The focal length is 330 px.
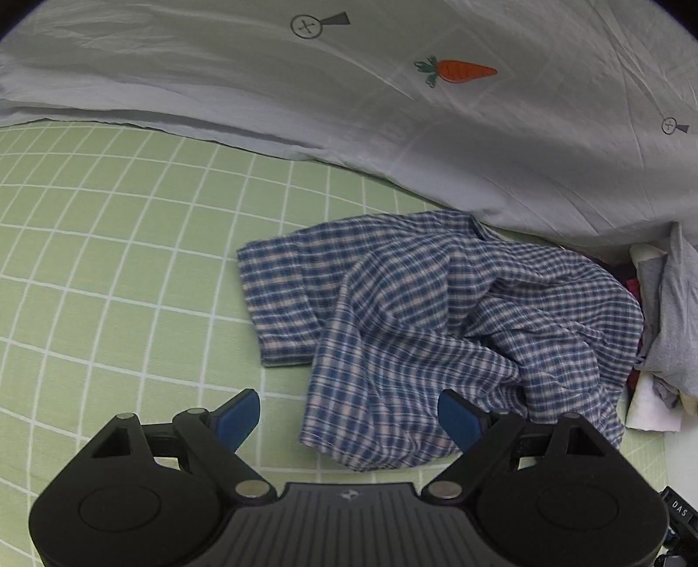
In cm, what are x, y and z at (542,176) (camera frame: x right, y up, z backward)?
(21.3, 14.7, -28.7)

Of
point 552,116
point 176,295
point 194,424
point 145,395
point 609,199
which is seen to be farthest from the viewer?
point 609,199

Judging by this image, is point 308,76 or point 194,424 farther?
point 308,76

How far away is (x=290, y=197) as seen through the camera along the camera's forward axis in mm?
248

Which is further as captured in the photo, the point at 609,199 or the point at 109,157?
the point at 609,199

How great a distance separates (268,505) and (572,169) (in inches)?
15.05

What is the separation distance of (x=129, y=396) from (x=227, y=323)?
0.08 metres

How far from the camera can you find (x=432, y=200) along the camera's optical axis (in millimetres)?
311

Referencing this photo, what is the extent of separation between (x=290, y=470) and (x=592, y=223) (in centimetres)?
41.6

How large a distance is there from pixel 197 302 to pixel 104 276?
72 mm

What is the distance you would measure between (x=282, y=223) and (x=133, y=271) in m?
0.12

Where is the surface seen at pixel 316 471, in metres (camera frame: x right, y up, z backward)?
(-0.019, -0.095, -0.173)

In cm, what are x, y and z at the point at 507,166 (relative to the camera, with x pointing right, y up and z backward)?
(17.0, 15.4, -29.2)

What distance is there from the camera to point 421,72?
0.22 meters

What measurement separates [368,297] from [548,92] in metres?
0.25

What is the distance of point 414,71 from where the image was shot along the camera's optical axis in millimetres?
219

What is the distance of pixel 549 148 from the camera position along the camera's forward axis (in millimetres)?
252

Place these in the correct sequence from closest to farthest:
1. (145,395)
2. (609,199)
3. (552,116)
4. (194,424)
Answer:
1. (194,424)
2. (145,395)
3. (552,116)
4. (609,199)

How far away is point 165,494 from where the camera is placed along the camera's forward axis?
50mm

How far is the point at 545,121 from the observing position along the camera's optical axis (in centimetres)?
22.5

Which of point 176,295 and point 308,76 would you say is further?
point 308,76

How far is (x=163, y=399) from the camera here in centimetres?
15.7

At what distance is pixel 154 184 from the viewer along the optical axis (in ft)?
0.69
